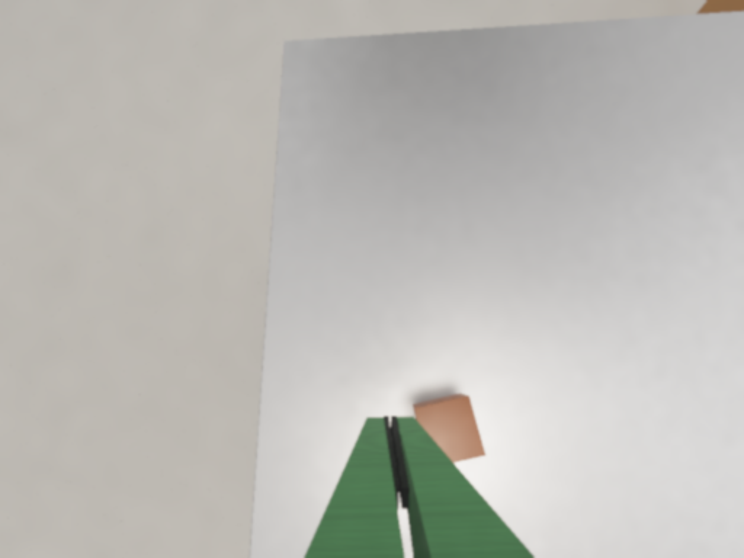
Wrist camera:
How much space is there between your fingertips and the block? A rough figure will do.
0.25m.

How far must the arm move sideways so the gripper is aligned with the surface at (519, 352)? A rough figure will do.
Right: 0.17m.

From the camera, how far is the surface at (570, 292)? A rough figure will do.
0.44m.

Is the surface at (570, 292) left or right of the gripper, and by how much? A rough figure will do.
Right: 0.23m.

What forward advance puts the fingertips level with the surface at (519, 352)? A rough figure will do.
0.27m.

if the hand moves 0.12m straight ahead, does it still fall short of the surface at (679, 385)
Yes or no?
Yes.

